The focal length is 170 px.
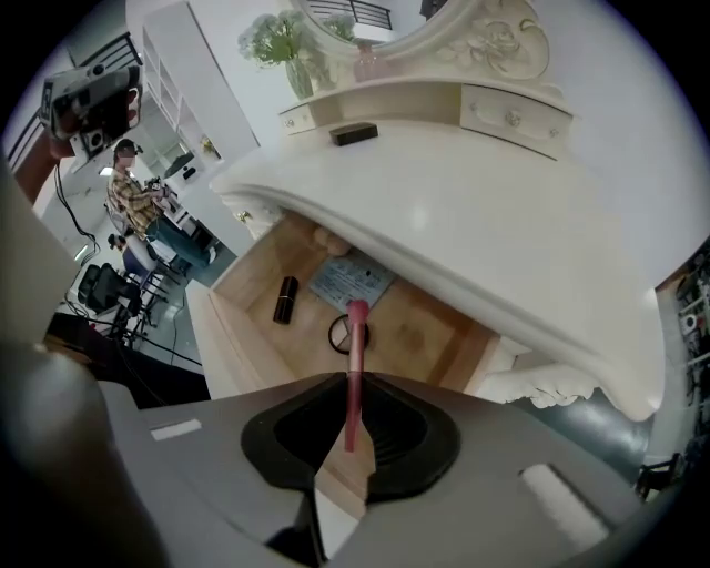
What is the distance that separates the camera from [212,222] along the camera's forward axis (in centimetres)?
90.5

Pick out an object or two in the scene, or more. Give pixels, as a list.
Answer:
- thin pink makeup stick (355, 366)
- pale card (352, 282)

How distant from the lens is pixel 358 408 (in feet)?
0.311

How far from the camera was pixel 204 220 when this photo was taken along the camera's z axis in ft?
2.813
